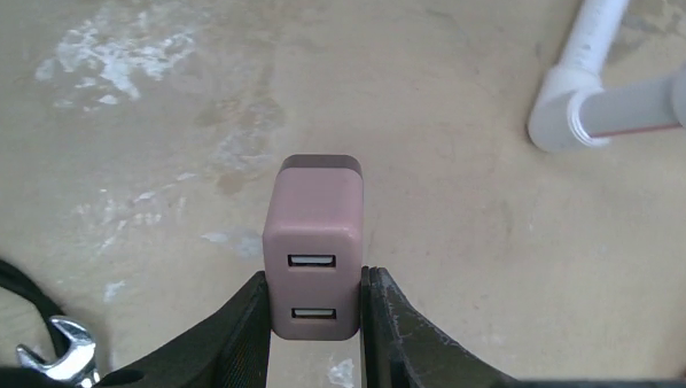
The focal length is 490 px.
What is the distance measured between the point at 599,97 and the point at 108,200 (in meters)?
0.257

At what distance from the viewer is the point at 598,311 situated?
0.322 m

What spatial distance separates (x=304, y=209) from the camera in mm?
131

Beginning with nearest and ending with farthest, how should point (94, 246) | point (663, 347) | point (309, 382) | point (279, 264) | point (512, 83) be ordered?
point (279, 264), point (94, 246), point (309, 382), point (512, 83), point (663, 347)

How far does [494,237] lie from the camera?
304 mm

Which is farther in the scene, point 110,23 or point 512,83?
point 512,83

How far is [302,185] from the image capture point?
0.140 metres

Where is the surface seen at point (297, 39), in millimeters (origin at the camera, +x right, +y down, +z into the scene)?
(-25, -87, 277)

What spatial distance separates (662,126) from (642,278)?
0.523 ft

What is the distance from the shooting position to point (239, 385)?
0.093 m

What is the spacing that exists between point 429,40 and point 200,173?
15.5cm

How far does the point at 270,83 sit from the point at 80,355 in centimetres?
16.6

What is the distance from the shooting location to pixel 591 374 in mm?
321

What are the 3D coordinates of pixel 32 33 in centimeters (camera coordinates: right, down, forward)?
(-15.6, -8.0, 24.7)

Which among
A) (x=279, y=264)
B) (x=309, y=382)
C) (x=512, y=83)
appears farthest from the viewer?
(x=512, y=83)

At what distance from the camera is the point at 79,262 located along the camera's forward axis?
0.827 feet

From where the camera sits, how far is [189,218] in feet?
0.867

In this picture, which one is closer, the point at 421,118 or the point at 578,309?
the point at 421,118

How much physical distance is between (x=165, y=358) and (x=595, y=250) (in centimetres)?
30.9

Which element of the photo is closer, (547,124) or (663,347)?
(547,124)

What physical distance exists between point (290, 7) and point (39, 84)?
0.446 feet

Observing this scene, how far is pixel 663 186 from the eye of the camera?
1.095 feet

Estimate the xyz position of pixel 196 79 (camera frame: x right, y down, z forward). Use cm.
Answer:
(-7.8, -6.1, 26.5)
